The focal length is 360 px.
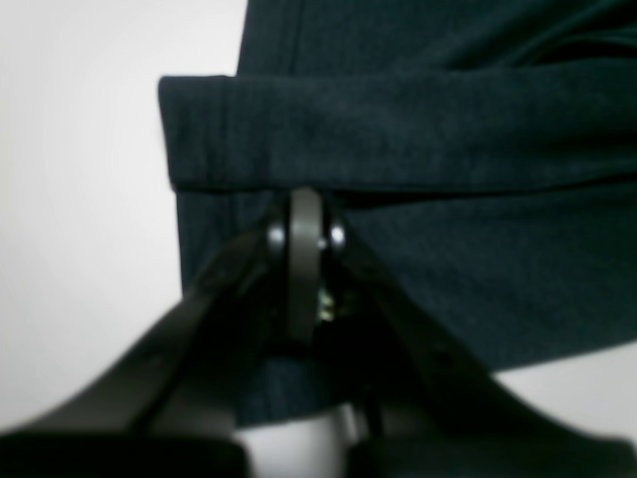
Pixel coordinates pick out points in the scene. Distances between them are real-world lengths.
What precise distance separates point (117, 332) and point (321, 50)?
0.413 feet

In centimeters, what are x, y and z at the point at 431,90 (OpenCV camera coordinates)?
(4.2, -5.5, 13.7)

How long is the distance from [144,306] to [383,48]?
131 millimetres

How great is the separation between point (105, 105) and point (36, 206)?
0.139 feet

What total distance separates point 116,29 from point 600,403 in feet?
0.712

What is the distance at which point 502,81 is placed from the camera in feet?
0.452

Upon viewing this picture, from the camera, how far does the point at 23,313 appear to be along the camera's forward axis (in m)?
0.113

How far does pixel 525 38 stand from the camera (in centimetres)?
14.7

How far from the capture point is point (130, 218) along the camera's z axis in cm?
11.9

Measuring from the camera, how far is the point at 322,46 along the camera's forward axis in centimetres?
14.0

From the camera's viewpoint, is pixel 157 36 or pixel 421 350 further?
pixel 157 36

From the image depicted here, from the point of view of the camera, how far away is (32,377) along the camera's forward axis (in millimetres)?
110

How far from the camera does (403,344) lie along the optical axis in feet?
0.217

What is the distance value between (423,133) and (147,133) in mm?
100

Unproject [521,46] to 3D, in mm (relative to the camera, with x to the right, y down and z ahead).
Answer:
(80, -76, 147)

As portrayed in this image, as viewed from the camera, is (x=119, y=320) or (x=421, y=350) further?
(x=119, y=320)

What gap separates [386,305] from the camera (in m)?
0.076

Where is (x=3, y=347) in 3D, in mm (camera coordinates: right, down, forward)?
(-103, 36, 111)

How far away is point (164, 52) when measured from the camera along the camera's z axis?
0.129 metres

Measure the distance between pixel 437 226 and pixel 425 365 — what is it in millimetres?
78

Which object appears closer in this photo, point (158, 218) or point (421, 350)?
point (421, 350)
